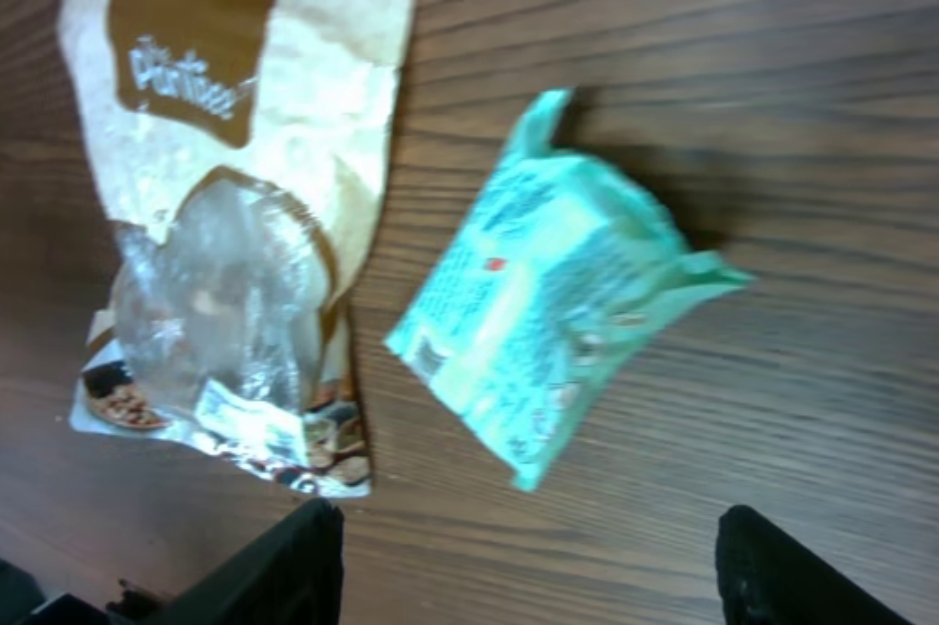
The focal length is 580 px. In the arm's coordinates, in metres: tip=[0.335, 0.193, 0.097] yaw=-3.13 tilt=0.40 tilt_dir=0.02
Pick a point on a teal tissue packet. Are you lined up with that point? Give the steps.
Teal tissue packet: at (568, 274)
Spot straight below the gripper: (659, 336)
Offset right in the image ≈ -0.024 m
Offset up in the image ≈ 0.017 m
Image right, in the arm's axes = (cos(yaw), sin(yaw)) = (cos(-3.13), sin(-3.13)) = (-1.000, -0.012)
Image up, in the arm's axes = (-sin(yaw), cos(yaw)) = (0.012, -1.000)
Move = offset right × image right + offset up × image up = -0.024 × (-1.000, -0.012) + 0.017 × (0.012, -1.000) = (0.024, -0.017) m
Goal = tip + move = (0.335, 0.193) + (0.024, -0.017) = (0.359, 0.176) m
Length of the move = √(0.024² + (-0.017)²) = 0.029 m
Lined up (within 0.02 m)? 0.029 ≥ 0.02, so no
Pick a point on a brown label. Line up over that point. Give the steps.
Brown label: at (185, 42)
Spot straight below the gripper: (659, 336)
Offset right in the image ≈ -0.167 m
Offset up in the image ≈ 0.074 m
Image right, in the arm's axes = (cos(yaw), sin(yaw)) = (cos(-3.13), sin(-3.13)) = (-1.000, -0.012)
Image up, in the arm's axes = (-sin(yaw), cos(yaw)) = (0.012, -1.000)
Move = offset right × image right + offset up × image up = -0.167 × (-1.000, -0.012) + 0.074 × (0.012, -1.000) = (0.168, -0.072) m
Goal = tip + move = (0.335, 0.193) + (0.168, -0.072) = (0.503, 0.121) m
Length of the move = √(0.168² + (-0.072)²) = 0.183 m
Already lined up (within 0.02 m)? 0.183 ≥ 0.02, so no
